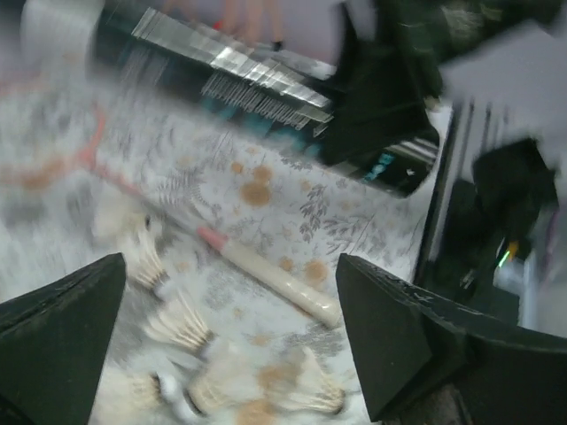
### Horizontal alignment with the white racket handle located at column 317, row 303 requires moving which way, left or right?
I'd say right.

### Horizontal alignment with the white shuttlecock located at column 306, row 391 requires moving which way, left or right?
I'd say right.

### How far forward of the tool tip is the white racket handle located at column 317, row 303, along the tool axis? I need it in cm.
It's 12.2 cm.

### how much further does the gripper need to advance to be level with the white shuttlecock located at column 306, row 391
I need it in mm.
33 mm more.

